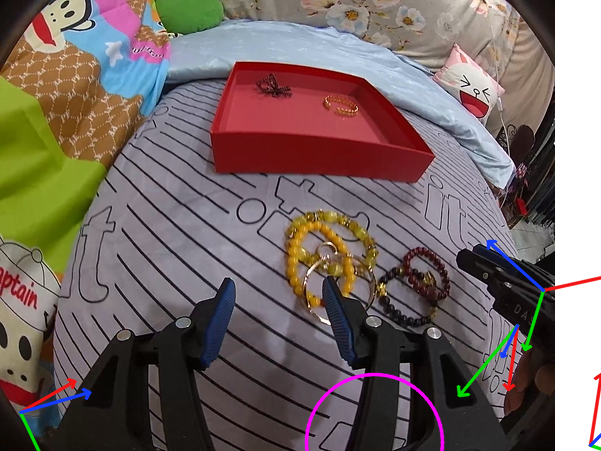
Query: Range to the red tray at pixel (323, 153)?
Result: 186 mm
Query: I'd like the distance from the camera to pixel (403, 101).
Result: 342 mm
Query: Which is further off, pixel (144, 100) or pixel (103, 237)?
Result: pixel (144, 100)
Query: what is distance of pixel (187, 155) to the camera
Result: 210 mm
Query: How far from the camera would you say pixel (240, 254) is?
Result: 161 mm
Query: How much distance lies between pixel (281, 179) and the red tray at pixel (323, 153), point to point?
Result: 48 mm
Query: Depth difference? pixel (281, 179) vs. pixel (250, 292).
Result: 57 mm
